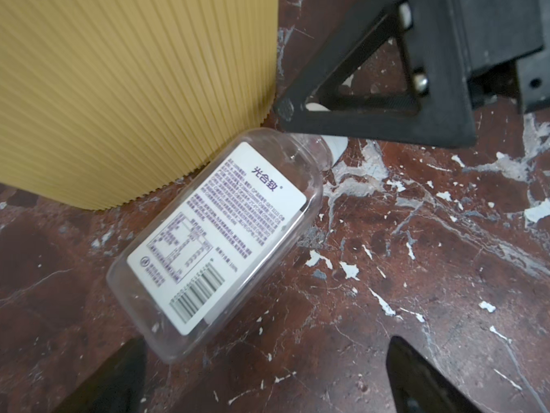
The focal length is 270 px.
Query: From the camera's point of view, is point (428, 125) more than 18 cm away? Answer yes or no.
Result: no
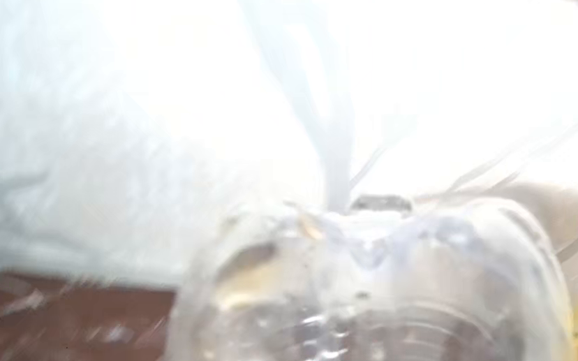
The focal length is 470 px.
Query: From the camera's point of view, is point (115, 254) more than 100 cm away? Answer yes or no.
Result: no
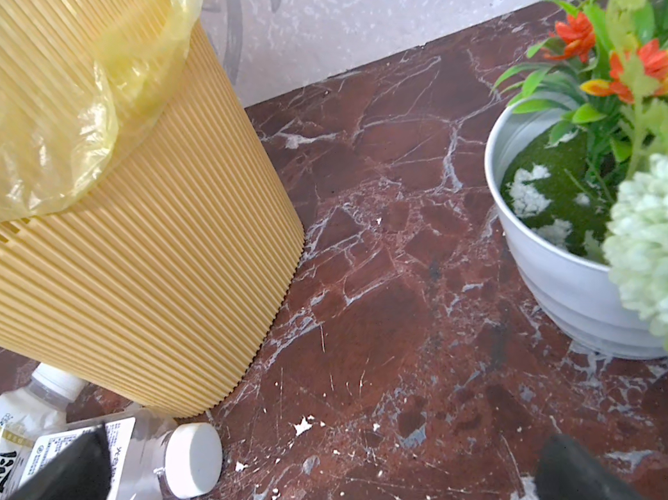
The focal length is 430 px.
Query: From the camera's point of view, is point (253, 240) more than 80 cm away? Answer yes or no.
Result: no
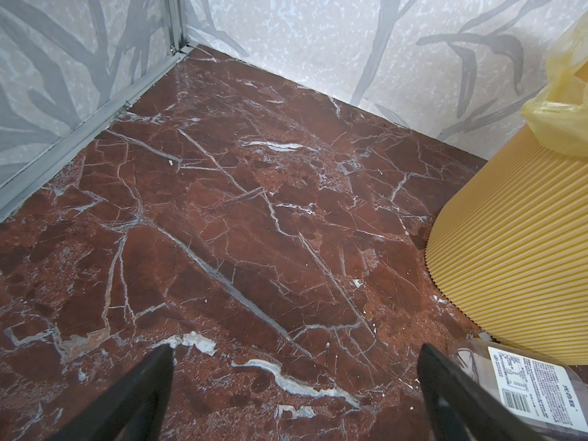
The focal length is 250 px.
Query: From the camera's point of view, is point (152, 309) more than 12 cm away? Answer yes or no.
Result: yes
